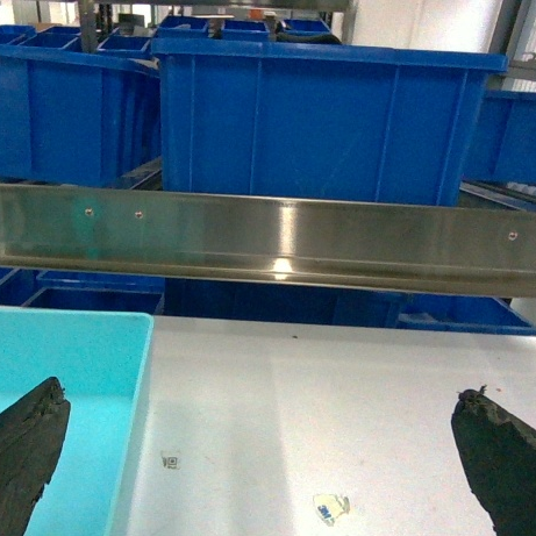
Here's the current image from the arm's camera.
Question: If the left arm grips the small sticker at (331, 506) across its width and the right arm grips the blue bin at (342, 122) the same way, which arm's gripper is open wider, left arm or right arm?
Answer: right arm

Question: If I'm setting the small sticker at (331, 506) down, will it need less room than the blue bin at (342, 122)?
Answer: yes

